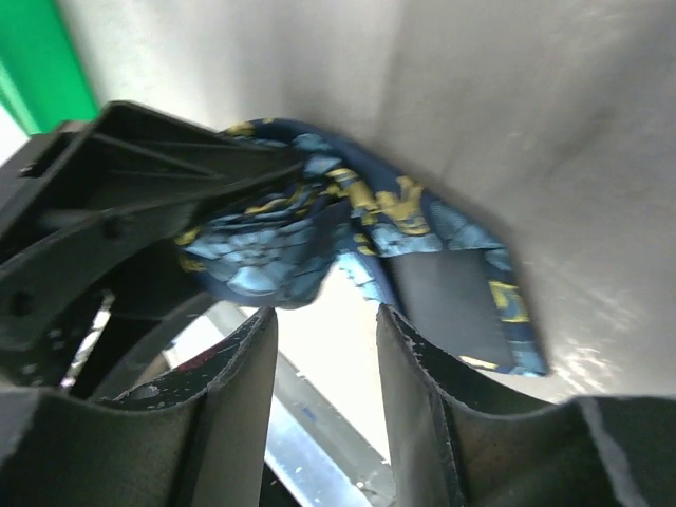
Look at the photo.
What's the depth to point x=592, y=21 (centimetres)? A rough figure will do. 9
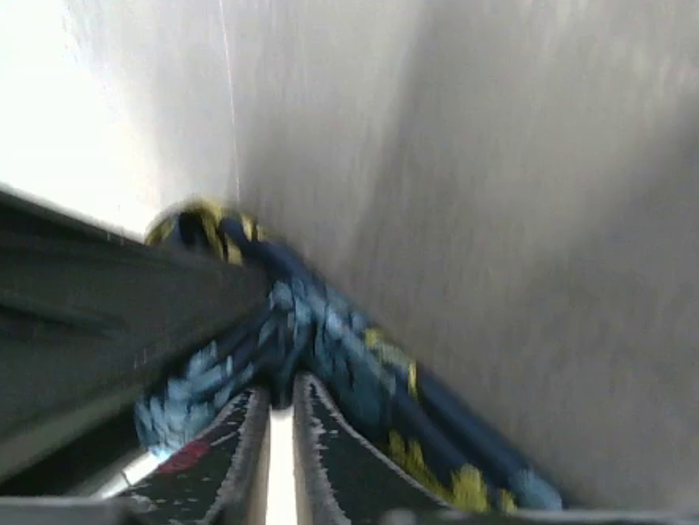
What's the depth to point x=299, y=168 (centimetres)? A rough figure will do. 13
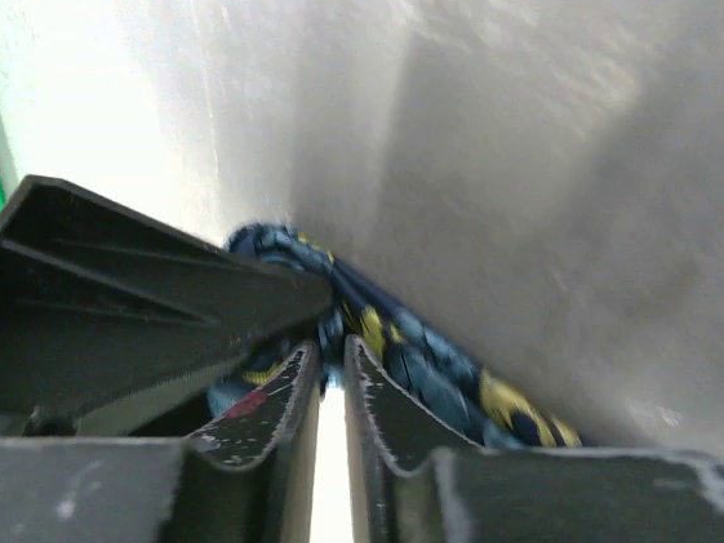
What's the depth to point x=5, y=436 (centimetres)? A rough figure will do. 8
